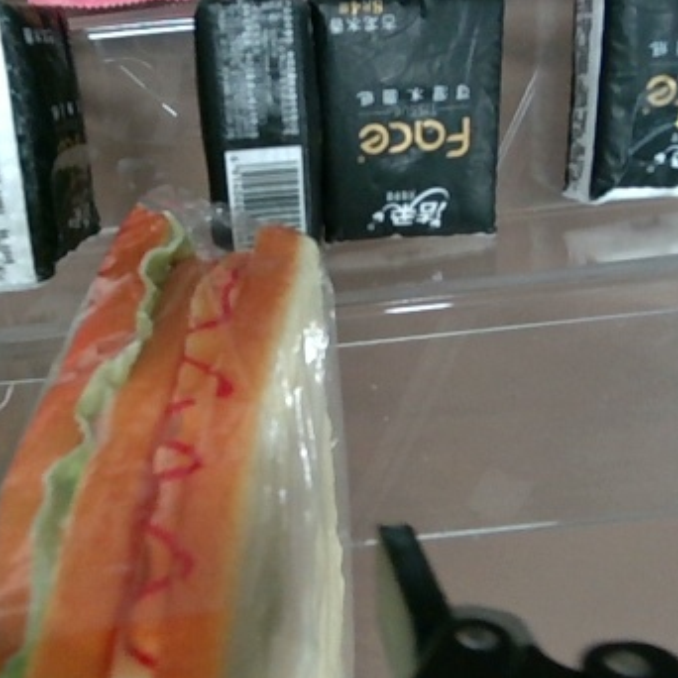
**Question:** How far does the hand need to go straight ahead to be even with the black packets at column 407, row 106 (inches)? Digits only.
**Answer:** 2.9

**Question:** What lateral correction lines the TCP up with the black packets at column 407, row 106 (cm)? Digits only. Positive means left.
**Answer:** -5.2

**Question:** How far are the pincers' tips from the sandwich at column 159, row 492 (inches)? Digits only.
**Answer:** 1.2

